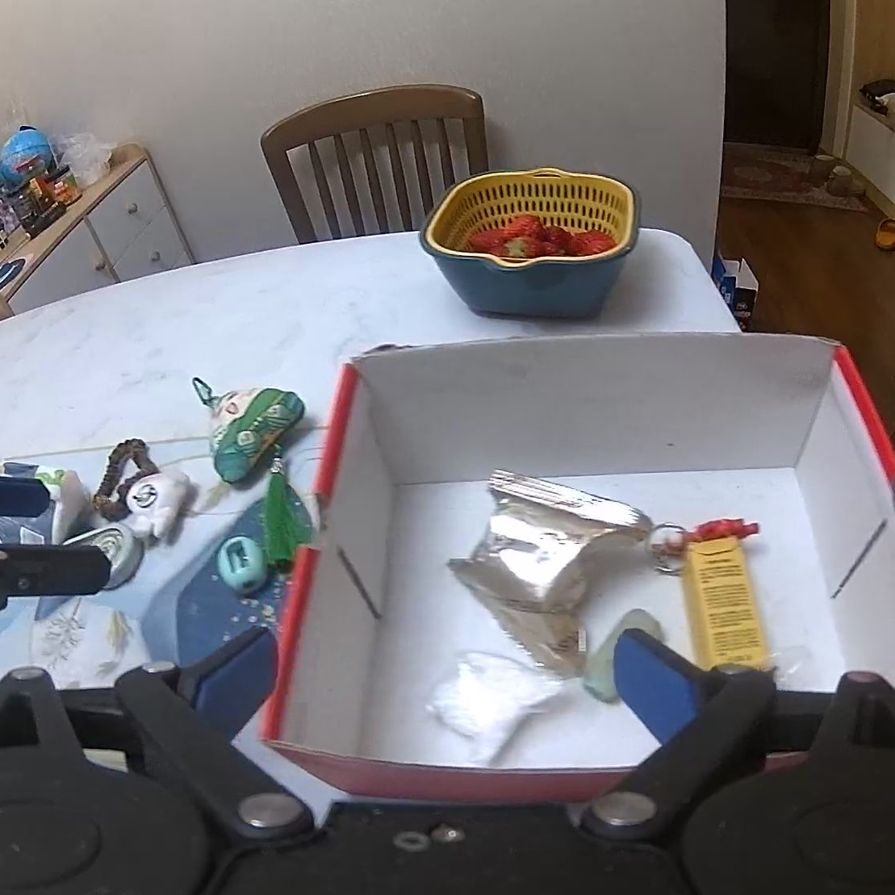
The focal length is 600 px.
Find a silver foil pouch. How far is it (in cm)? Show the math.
Location: (527, 570)
Edge pixels: (507, 633), (577, 490)
Size in pixels = sqrt((577 - 507)**2 + (633 - 490)**2) = 159 px
Actual size ~ 8.2 cm
Distance = focal length * actual size / size in pixels = 600 * 8.2 / 159 = 30.9 cm
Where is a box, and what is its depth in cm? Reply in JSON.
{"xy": [693, 428], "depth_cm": 32.5}
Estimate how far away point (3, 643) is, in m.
0.351
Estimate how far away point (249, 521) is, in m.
0.384
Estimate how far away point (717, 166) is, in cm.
102.4
